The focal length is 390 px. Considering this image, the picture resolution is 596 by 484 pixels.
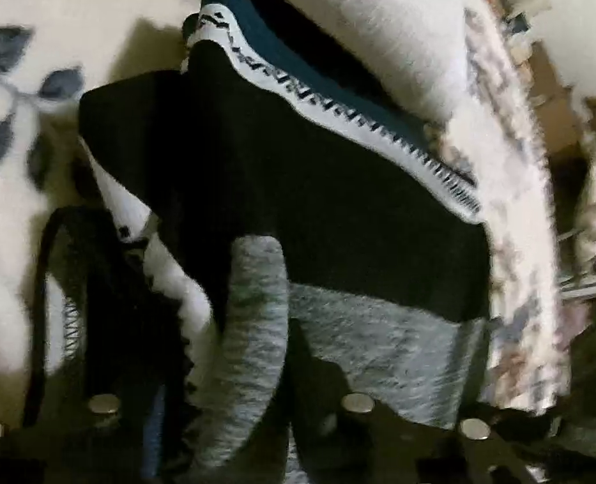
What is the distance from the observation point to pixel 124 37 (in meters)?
0.134

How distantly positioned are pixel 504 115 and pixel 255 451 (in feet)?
2.077

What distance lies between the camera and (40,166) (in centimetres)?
10.5

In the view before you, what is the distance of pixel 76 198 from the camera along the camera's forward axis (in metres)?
0.113

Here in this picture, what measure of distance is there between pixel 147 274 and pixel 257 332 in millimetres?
35

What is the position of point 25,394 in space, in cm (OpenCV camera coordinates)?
(-7.9, 4.8, 9.0)

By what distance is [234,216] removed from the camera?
0.349 ft

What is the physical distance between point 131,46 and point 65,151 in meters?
0.057

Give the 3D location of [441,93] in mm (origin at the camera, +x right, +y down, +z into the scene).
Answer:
(95, -91, 225)

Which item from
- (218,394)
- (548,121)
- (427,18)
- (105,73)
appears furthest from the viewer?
(548,121)

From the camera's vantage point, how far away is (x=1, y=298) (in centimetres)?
9.0

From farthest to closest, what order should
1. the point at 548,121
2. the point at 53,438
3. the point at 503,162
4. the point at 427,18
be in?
1. the point at 548,121
2. the point at 503,162
3. the point at 427,18
4. the point at 53,438

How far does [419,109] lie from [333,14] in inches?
3.56

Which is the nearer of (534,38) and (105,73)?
(105,73)

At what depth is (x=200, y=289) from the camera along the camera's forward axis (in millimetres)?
103

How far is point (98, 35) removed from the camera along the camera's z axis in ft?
0.410

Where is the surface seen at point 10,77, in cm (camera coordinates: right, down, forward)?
(-9.6, -5.7, 9.8)

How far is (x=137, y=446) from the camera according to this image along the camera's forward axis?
0.210ft

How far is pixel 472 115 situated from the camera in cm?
40.6

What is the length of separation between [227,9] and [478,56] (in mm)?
573

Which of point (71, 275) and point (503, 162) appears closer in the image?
point (71, 275)

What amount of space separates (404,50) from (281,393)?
0.625 feet
